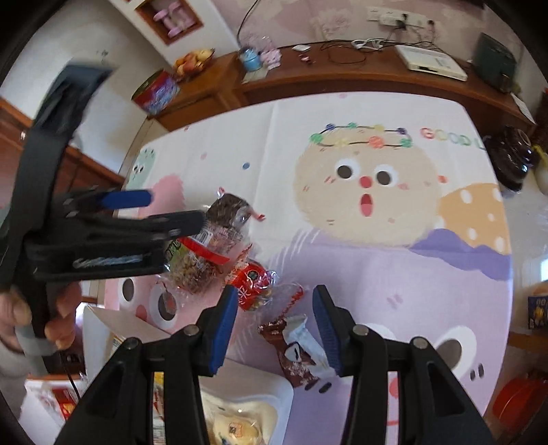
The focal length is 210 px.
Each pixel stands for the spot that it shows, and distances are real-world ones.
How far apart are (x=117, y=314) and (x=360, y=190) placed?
0.356 meters

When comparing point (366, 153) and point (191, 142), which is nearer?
point (366, 153)

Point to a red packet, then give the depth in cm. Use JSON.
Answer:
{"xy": [251, 282], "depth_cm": 19.0}

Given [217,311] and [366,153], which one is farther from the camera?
[366,153]

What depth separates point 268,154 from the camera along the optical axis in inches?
10.11

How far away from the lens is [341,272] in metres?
0.191

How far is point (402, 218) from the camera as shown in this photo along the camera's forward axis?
18.2cm

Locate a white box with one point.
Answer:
[429,61]

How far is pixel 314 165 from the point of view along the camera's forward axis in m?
0.231

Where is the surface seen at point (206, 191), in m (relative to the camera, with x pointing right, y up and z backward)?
(-0.095, 0.062, -0.275)

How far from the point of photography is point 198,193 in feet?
0.918

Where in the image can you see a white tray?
[260, 403]

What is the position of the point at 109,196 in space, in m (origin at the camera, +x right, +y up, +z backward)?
(-0.148, 0.035, -0.142)

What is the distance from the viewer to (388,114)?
0.216 m

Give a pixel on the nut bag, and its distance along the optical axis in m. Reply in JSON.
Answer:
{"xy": [195, 263], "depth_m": 0.217}

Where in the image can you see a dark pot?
(510, 157)

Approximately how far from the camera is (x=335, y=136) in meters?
0.232

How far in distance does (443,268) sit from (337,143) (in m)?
0.185

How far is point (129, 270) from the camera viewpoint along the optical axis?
86 millimetres

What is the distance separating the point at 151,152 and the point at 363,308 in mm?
476

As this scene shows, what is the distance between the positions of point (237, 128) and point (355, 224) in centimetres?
22.9

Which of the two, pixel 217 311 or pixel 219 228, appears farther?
pixel 219 228

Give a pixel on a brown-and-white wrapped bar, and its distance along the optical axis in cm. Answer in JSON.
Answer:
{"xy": [296, 351], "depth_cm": 16.3}
